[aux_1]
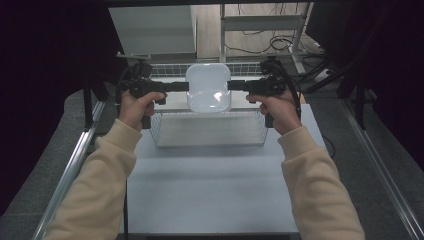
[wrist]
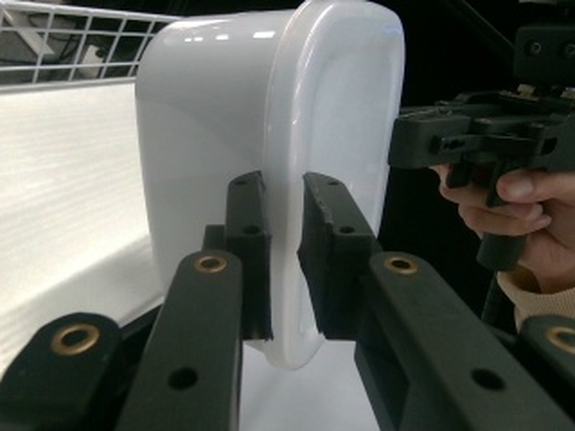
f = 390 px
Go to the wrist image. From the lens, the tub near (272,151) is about 5.0 inches away.
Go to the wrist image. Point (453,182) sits 10.0 inches from the camera.
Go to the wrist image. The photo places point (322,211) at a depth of 3.7 inches.
